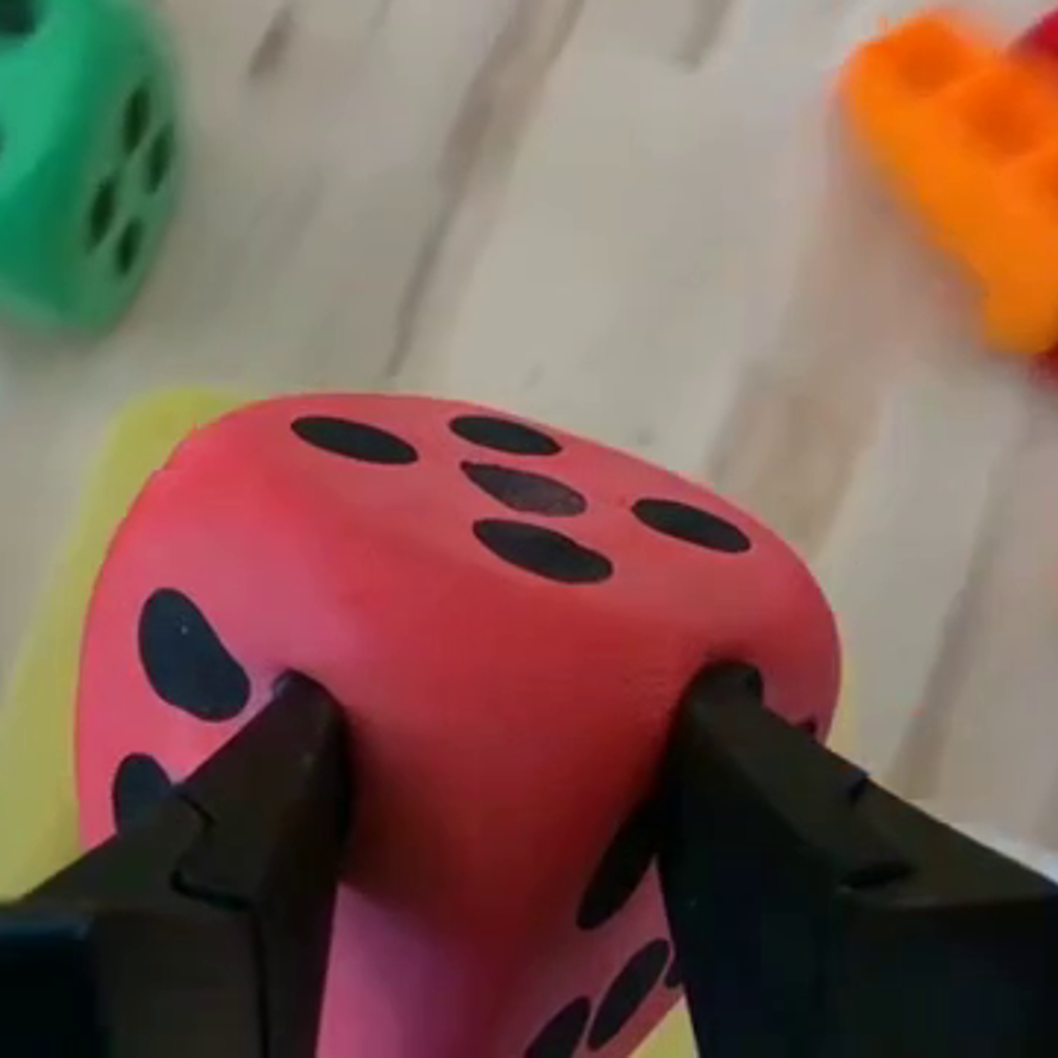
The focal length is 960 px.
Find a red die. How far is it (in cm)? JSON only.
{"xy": [415, 548], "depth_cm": 9.7}
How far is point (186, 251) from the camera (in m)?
0.291
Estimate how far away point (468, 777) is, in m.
0.086
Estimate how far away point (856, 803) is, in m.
0.071
